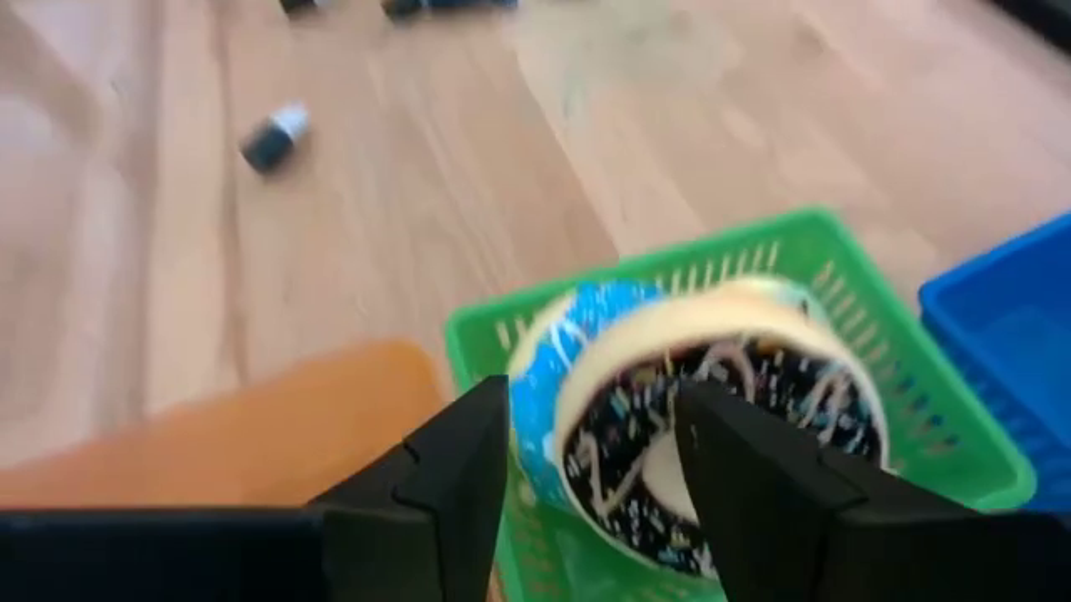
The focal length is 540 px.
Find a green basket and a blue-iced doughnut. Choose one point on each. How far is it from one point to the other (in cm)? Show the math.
Green basket: at (958, 457), depth ≈ 16.8 cm
Blue-iced doughnut: at (578, 316), depth ≈ 17.7 cm
Offset in the image plane ≈ 12.6 cm
Depth offset = 17.7 - 16.8 = 0.9 cm
Total distance = √(offset in the image plane² + depth offset²) = √(12.6² + 0.9²) = 12.6 cm
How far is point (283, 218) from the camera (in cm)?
30.1
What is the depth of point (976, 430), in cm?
16.2
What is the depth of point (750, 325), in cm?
12.8
